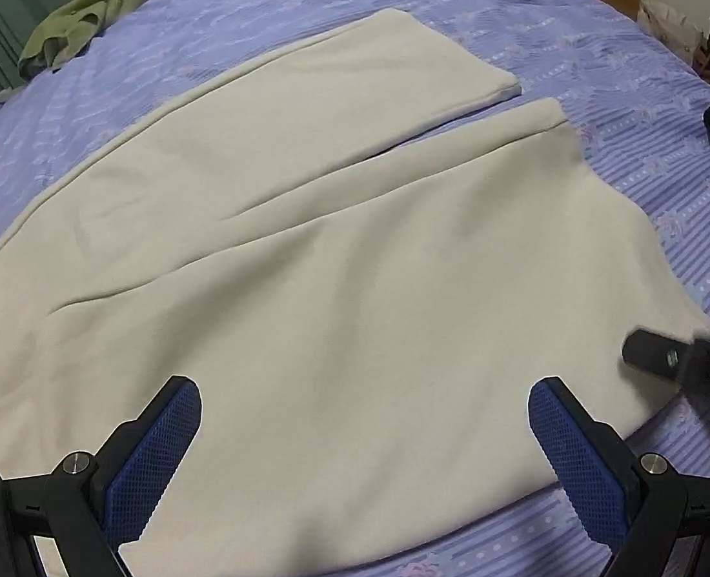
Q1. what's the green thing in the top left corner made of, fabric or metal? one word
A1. fabric

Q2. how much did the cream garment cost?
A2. can't tell from the photo

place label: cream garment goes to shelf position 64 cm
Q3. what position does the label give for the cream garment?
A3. 64 cm

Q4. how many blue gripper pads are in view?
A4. two

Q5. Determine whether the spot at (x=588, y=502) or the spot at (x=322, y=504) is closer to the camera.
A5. spot at (x=588, y=502)

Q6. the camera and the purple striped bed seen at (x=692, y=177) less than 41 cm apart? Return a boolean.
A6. true

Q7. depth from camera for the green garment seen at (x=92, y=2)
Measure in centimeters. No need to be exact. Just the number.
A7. 76

